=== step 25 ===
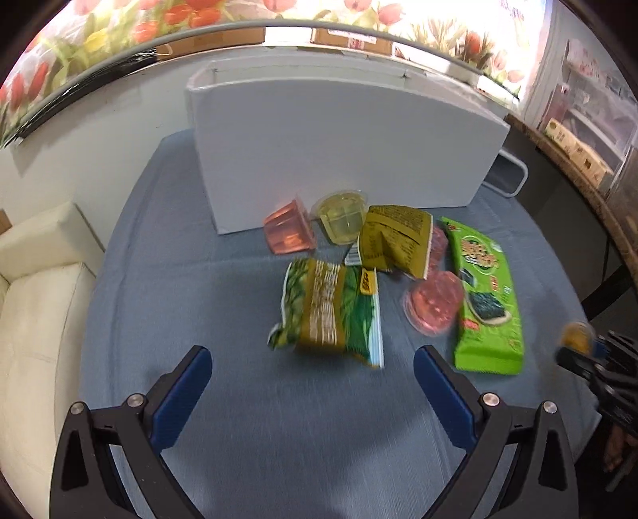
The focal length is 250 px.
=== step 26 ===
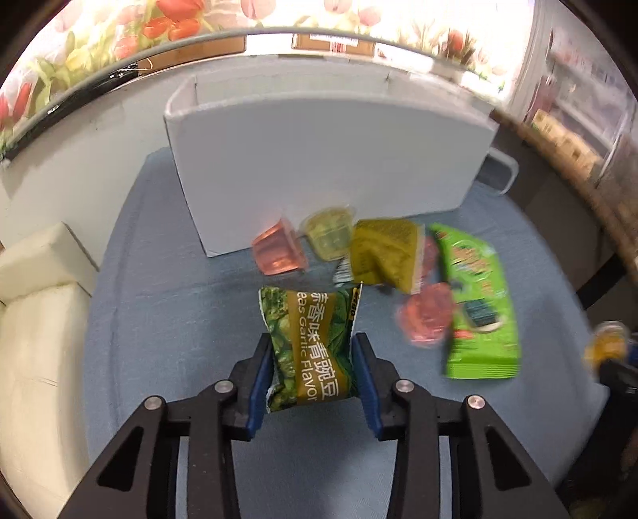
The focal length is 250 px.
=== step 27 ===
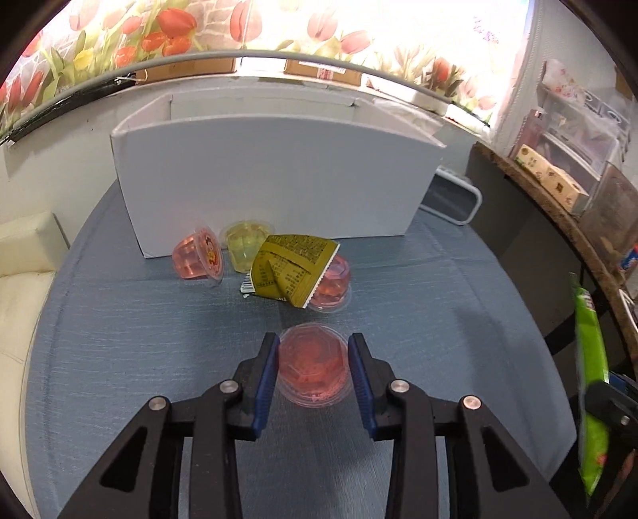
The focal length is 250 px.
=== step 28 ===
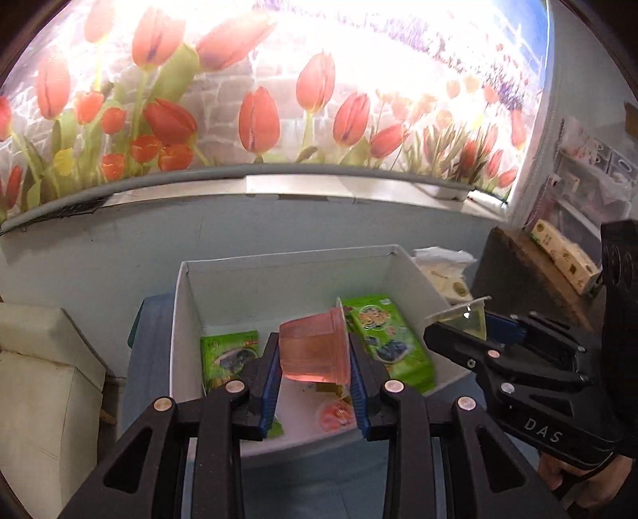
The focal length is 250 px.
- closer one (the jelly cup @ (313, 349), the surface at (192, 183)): jelly cup @ (313, 349)
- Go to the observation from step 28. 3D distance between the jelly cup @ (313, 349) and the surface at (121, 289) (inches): 21
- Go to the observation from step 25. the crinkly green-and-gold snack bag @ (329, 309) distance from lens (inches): 6
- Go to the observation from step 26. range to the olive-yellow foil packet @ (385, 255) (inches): 6
